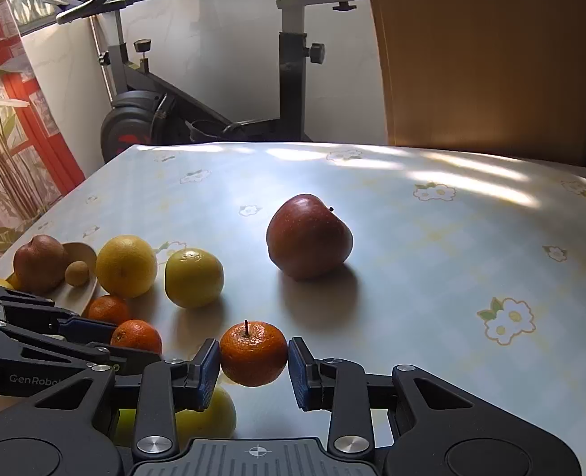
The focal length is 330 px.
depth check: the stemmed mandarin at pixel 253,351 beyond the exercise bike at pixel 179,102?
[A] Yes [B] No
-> B
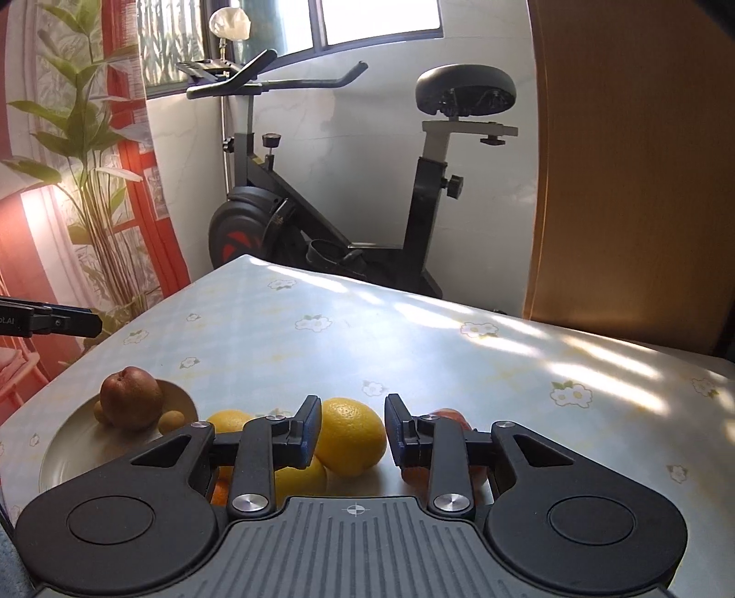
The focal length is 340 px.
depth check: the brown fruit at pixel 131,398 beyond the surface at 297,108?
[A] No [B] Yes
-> A
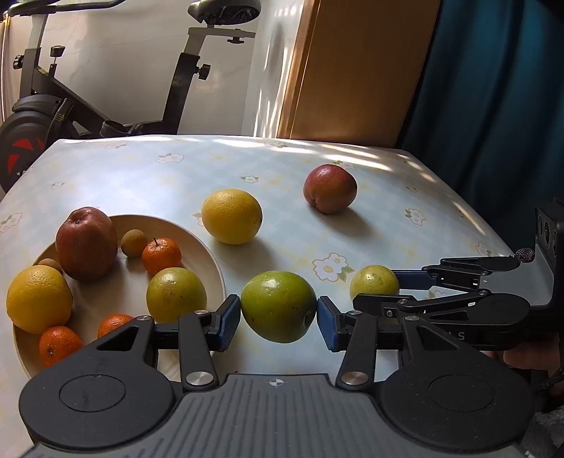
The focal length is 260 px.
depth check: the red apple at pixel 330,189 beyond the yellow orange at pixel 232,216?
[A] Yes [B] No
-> A
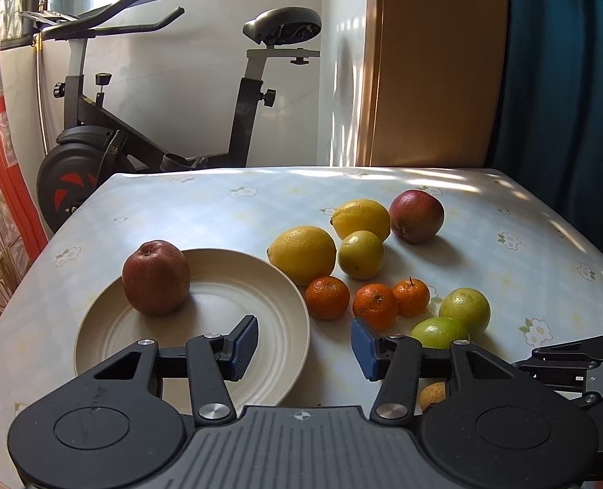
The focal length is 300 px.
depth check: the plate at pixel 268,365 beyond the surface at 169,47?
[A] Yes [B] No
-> B
